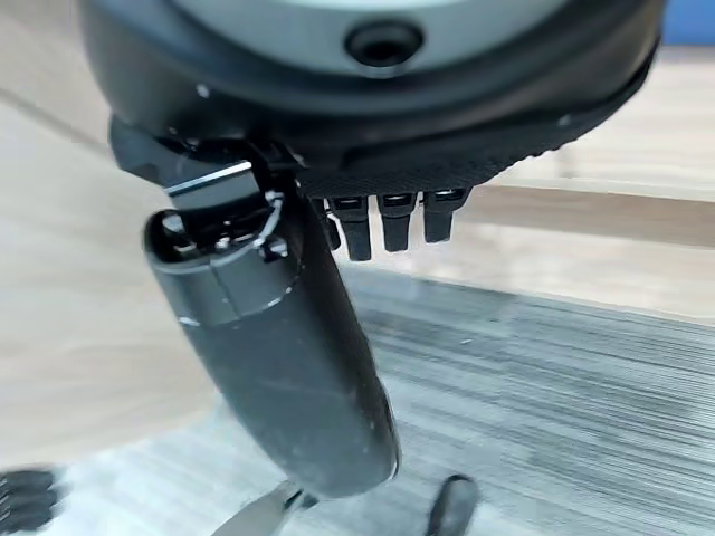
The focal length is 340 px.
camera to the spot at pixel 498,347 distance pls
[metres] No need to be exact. 0.59 m.
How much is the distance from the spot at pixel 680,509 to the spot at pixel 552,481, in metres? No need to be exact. About 0.17 m.
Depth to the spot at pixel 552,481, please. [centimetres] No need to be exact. Approximately 53 cm.
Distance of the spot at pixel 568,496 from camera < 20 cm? No
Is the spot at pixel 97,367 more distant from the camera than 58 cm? No
